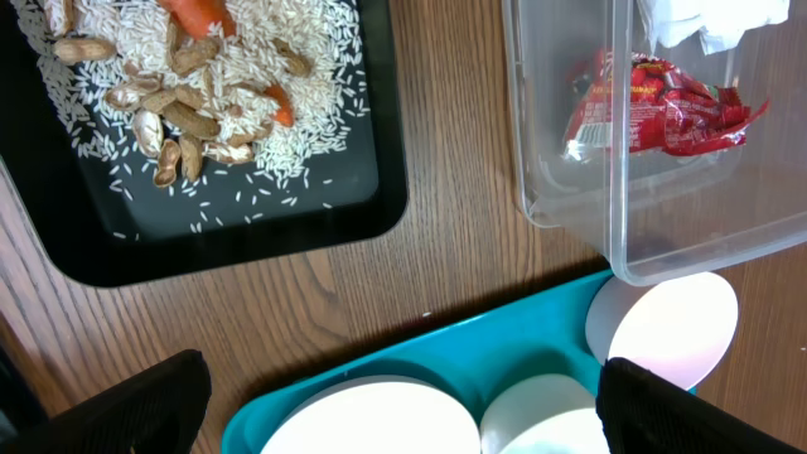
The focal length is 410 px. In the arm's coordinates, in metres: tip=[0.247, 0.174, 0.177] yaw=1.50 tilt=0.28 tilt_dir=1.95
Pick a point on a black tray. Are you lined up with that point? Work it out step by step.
Black tray: pixel (80, 212)
Going straight down, the gripper lands at: (331, 188)
Error right in the picture ~ -0.140 m
Error up in the picture ~ -0.005 m
Picture right, in the arm's axes = (cos(yaw), sin(yaw)) = (cos(1.50), sin(1.50)) = (0.071, 0.997)
Picture up, in the arm's axes = (-sin(yaw), cos(yaw)) = (-0.997, 0.071)
Move = error right * picture right + error up * picture up = -0.140 * (0.071, 0.997) + (-0.005) * (-0.997, 0.071) = (-0.005, -0.140) m
Target = tip + move = (0.247, 0.174) + (-0.005, -0.140) = (0.242, 0.034) m
Distance to move = sqrt((-0.005)**2 + (-0.140)**2) = 0.140 m
Lined up (within 0.02 m)? 0.140 >= 0.02, so no
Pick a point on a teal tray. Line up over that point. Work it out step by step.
Teal tray: pixel (520, 342)
Going straight down, the gripper lands at: (331, 188)
Error right in the picture ~ 0.150 m
Error up in the picture ~ -0.139 m
Picture right, in the arm's axes = (cos(yaw), sin(yaw)) = (cos(1.50), sin(1.50)) = (0.071, 0.997)
Picture up, in the arm's axes = (-sin(yaw), cos(yaw)) = (-0.997, 0.071)
Move = error right * picture right + error up * picture up = 0.150 * (0.071, 0.997) + (-0.139) * (-0.997, 0.071) = (0.149, 0.140) m
Target = tip + move = (0.247, 0.174) + (0.149, 0.140) = (0.396, 0.314) m
Distance to move = sqrt(0.149**2 + 0.140**2) = 0.204 m
Lined up before moving (within 0.02 m)? 0.204 >= 0.02, so no
